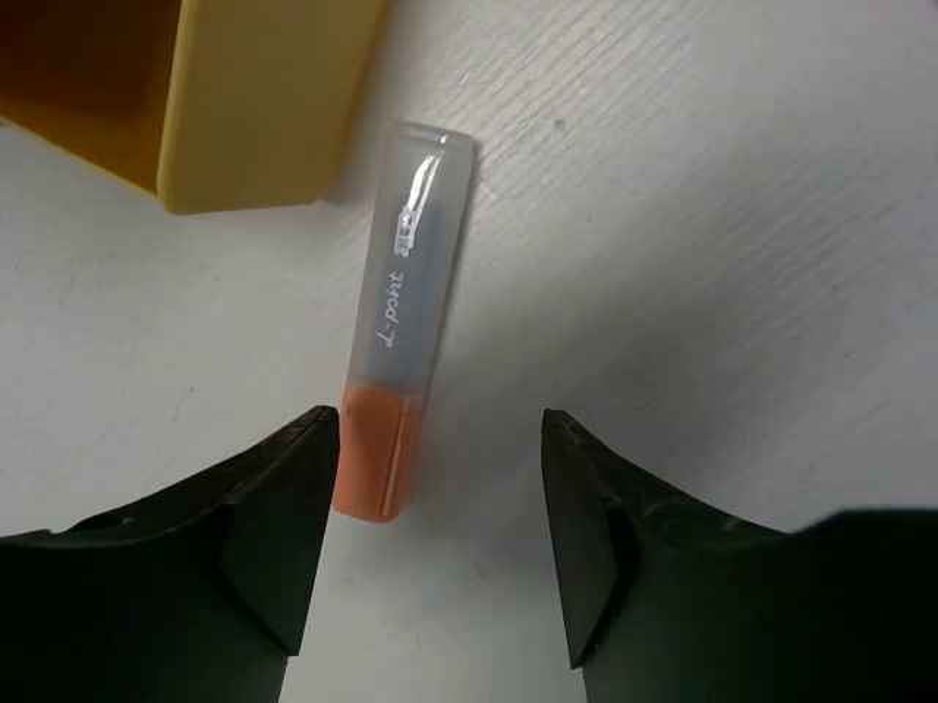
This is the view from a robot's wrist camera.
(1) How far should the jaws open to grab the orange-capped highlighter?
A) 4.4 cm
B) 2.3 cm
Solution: B
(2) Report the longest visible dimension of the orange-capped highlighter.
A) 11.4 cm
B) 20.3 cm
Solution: A
